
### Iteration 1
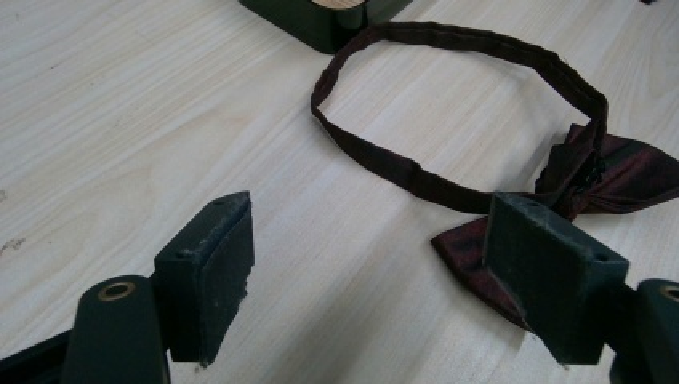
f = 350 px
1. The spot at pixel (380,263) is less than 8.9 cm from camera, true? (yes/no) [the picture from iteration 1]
no

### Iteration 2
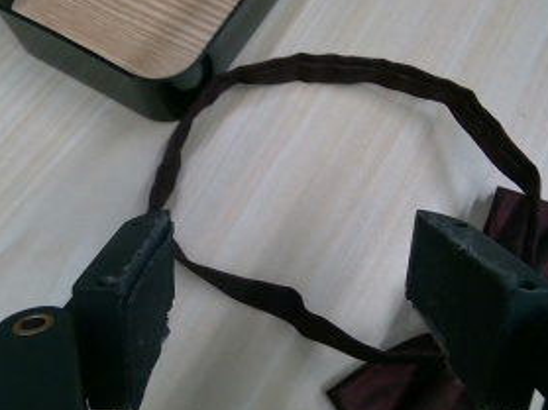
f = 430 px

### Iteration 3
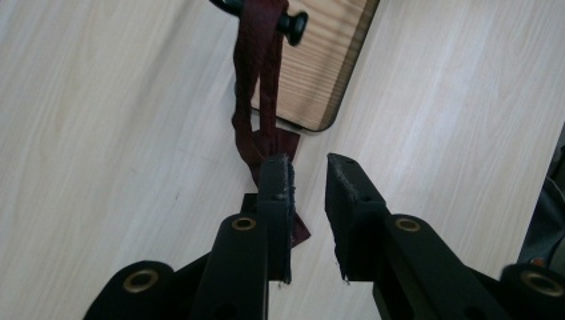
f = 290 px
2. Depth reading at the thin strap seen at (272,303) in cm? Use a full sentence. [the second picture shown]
Seen from the camera, the thin strap seen at (272,303) lies at a depth of 15.7 cm.
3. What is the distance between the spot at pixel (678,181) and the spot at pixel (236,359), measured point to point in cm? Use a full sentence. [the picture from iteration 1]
The spot at pixel (678,181) and the spot at pixel (236,359) sit about 20.3 cm from each other.
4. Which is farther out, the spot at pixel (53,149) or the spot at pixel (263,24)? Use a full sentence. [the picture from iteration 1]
Of the spot at pixel (53,149) and the spot at pixel (263,24), the one with the larger depth is the spot at pixel (263,24).
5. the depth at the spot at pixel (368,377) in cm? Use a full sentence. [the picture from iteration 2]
The spot at pixel (368,377) is at a depth of 14.8 cm.
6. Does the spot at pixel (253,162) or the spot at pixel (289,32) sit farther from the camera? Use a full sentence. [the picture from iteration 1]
For the spot at pixel (253,162) versus the spot at pixel (289,32), the deeper object is the spot at pixel (289,32).
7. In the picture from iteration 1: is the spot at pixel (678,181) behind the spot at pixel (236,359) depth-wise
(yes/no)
yes
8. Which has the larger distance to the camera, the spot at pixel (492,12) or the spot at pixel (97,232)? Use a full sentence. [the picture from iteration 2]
Of the pair the spot at pixel (492,12) and the spot at pixel (97,232), the one farther out is the spot at pixel (492,12).
